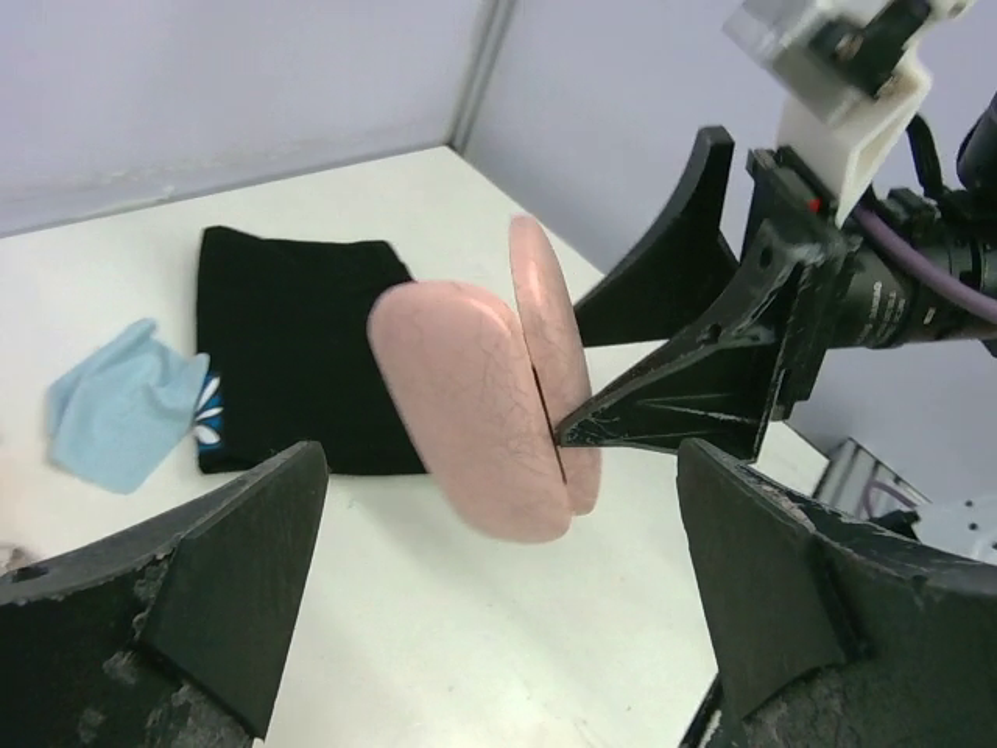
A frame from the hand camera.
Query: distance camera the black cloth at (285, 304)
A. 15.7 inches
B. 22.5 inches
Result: B
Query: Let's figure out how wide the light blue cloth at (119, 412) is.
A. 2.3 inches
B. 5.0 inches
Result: B
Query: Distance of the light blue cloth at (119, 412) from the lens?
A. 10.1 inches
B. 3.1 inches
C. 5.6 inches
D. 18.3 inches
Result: D
